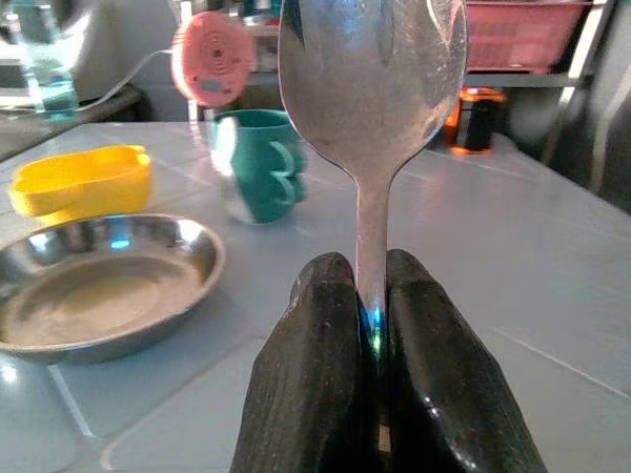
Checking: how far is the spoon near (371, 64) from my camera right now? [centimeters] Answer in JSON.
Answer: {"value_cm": 10.8}
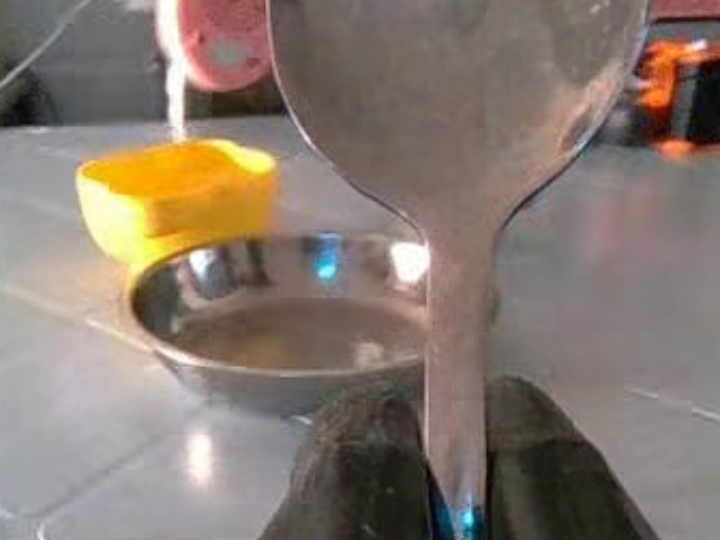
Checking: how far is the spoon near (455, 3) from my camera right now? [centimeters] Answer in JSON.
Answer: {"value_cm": 11.3}
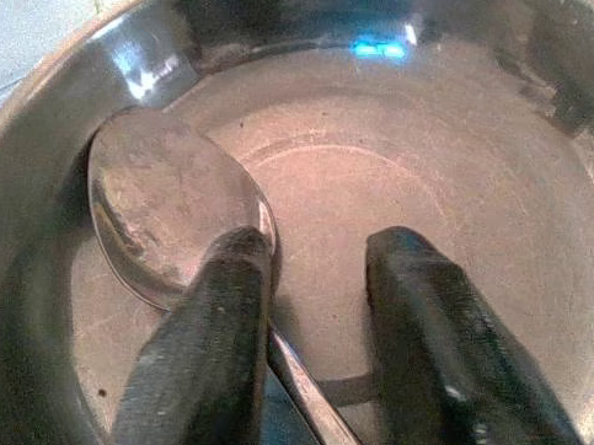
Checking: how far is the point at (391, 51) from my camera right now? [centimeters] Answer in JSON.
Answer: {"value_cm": 14.7}
